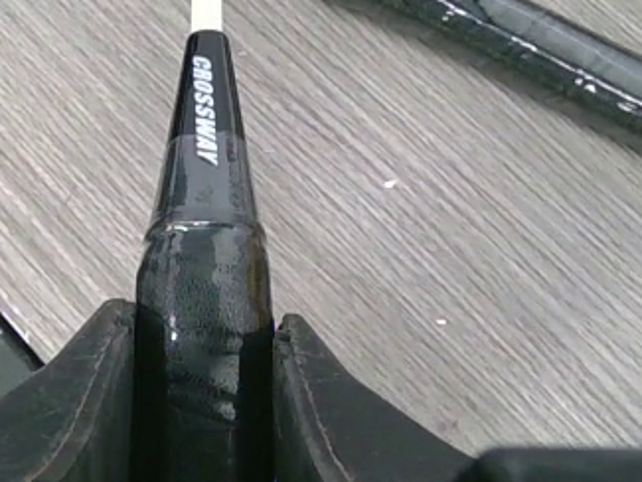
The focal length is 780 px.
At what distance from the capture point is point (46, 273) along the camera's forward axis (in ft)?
0.847

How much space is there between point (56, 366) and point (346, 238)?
0.543ft

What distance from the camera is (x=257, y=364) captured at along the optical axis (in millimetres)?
129

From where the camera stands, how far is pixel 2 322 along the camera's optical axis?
0.839ft

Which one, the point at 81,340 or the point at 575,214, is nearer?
the point at 81,340

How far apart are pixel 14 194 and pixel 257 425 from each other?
0.173 metres

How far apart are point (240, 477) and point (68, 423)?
42 millimetres

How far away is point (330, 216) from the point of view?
26.6 centimetres

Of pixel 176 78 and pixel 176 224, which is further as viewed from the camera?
pixel 176 78

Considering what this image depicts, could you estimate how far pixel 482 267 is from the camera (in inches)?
10.46

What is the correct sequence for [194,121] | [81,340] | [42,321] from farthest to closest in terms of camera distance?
1. [42,321]
2. [194,121]
3. [81,340]

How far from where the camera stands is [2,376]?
25.2 cm

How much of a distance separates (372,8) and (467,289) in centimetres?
9.9

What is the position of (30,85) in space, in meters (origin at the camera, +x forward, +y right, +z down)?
(0.269, -0.105, -0.056)

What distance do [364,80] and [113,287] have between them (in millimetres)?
113

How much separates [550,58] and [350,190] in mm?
75

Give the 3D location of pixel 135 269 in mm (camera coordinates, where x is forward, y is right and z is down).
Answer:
(260, -64, 10)

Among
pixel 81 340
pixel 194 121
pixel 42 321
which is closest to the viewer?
pixel 81 340

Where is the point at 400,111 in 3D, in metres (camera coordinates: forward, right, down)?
(0.273, 0.027, -0.045)

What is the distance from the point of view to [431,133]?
10.73 inches

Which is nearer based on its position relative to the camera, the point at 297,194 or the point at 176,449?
the point at 176,449

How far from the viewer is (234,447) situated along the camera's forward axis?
0.123 metres

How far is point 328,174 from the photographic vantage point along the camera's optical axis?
26.8 centimetres
